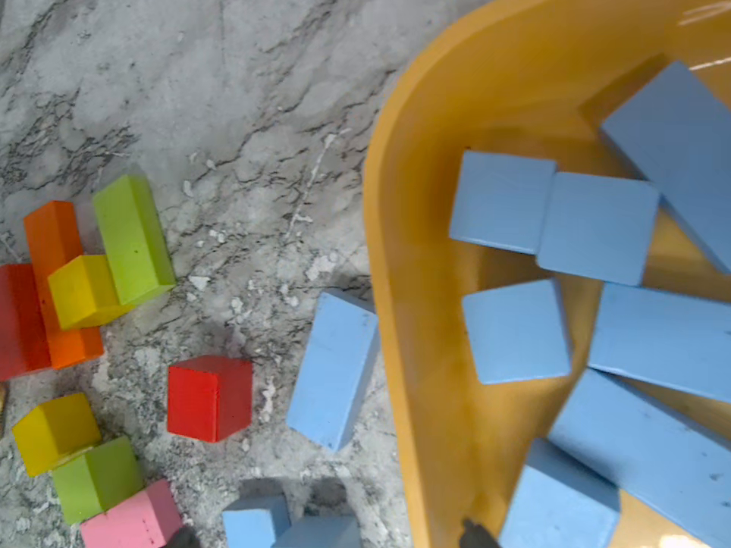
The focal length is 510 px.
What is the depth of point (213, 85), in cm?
26.6
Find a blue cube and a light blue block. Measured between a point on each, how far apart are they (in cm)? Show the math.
Blue cube: pixel (518, 314), depth ≈ 17.0 cm
Light blue block: pixel (715, 349), depth ≈ 15.8 cm
Gap in the image plane ≈ 5.8 cm
Depth gap = 17.0 - 15.8 = 1.2 cm
Straight-line distance = √(gap in the image plane² + depth gap²) = √(5.8² + 1.2²) = 5.9 cm
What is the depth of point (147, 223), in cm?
27.4
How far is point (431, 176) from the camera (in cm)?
18.3
